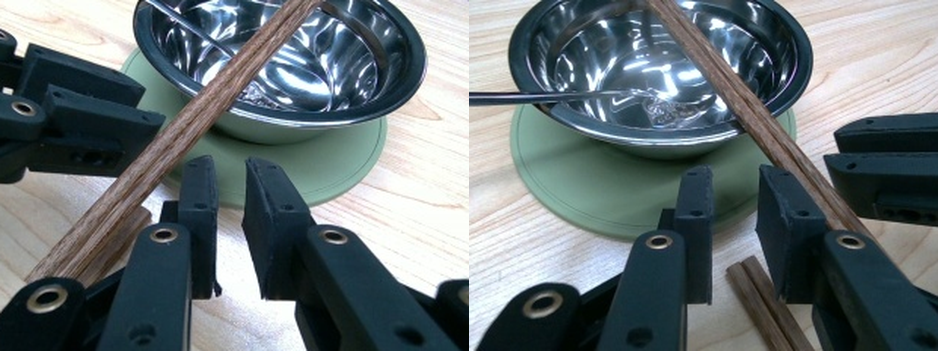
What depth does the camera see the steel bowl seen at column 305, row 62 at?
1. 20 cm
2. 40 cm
1
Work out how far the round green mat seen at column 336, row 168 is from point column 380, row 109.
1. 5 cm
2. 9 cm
1
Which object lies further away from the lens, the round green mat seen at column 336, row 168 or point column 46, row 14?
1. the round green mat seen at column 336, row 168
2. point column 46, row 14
2
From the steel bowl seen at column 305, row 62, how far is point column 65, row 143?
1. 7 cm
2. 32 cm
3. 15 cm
3
